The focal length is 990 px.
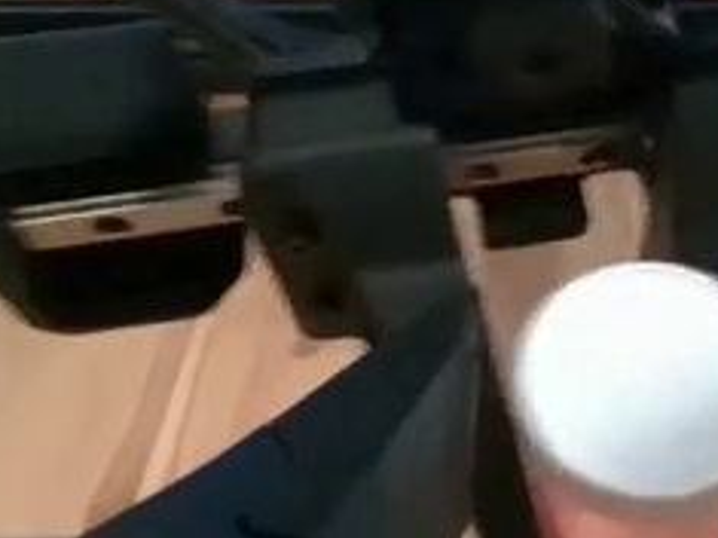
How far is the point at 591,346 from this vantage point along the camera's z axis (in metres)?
0.098

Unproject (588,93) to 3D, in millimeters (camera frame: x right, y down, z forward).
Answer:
(36, -28, 154)

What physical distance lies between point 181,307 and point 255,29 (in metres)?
0.380

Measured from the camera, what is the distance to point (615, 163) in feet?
0.526

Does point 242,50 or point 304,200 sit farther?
point 242,50

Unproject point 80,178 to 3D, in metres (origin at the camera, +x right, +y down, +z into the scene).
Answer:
(-0.039, -0.014, 0.155)

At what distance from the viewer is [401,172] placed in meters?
0.142

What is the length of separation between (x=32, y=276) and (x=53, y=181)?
2.8 centimetres

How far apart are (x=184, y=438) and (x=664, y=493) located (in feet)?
1.098

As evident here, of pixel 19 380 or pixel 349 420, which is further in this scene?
pixel 19 380

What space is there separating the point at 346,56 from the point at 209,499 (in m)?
0.098

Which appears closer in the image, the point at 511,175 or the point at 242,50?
the point at 511,175

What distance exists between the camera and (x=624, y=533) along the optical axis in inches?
3.91

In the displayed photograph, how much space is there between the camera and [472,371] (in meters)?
0.096

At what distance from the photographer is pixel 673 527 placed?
9.6 cm

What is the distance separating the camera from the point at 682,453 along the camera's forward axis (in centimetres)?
9.1

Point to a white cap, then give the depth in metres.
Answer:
[640,380], 0.095 metres

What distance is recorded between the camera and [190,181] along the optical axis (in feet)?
0.524
